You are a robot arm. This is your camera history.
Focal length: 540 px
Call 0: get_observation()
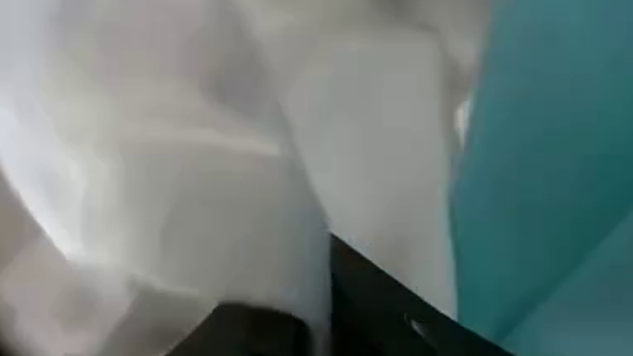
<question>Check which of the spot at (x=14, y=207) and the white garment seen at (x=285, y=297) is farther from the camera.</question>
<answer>spot at (x=14, y=207)</answer>
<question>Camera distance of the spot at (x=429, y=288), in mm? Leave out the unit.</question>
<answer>252</answer>
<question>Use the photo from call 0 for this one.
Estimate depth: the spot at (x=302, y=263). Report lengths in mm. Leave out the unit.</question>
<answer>89</answer>
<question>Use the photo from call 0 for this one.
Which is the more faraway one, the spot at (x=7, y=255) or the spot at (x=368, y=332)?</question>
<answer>spot at (x=7, y=255)</answer>
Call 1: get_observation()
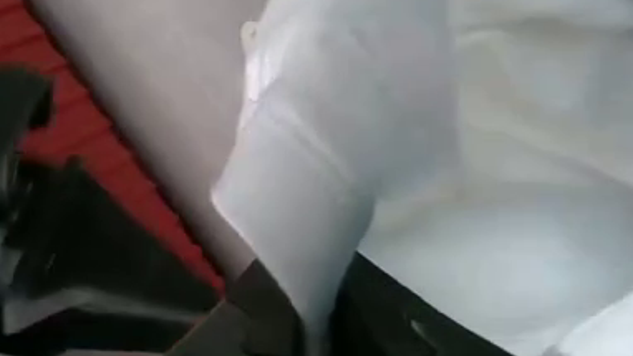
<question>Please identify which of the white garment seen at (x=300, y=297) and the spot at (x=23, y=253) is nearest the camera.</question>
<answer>white garment seen at (x=300, y=297)</answer>
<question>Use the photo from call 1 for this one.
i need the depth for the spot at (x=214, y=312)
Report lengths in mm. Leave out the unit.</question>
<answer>70</answer>
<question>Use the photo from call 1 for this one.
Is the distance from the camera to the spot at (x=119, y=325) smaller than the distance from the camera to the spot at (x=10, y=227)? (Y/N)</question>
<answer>N</answer>
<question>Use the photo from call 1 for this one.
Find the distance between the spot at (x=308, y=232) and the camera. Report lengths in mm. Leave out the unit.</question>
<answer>83</answer>
